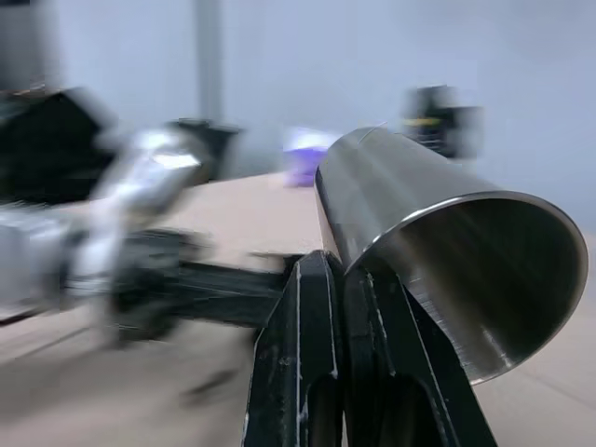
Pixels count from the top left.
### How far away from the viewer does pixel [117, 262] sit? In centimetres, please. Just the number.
19.6

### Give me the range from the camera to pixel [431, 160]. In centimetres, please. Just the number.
9.6

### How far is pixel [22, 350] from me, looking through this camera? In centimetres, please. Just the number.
26.2

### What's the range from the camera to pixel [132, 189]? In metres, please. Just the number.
0.192

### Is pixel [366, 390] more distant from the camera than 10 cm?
No.

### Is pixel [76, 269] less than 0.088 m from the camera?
No.

